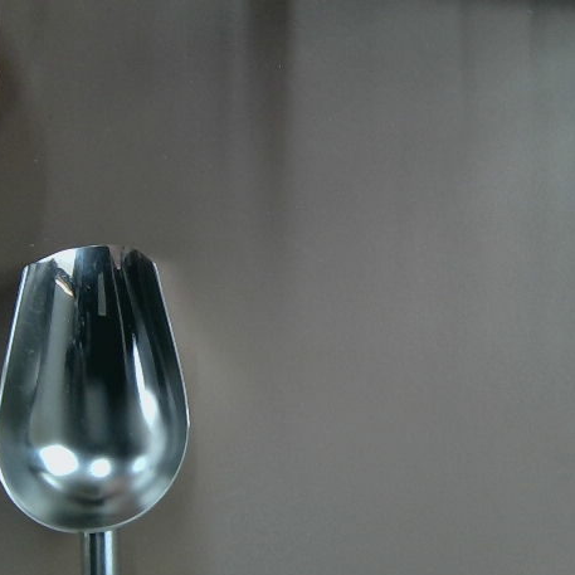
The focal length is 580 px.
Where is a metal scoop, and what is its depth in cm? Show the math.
Position in the image: (92, 415)
Edge pixels: (75, 532), (118, 248)
Size in pixels = √((118 - 75)² + (532 - 248)²) = 287 px
Physical size ≈ 14.8 cm
Depth = focal length × physical size / size in pixels = 580 × 14.8 / 287 = 29.9 cm
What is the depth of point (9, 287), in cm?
32.7
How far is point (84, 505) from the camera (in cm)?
29.9
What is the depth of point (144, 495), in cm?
30.0
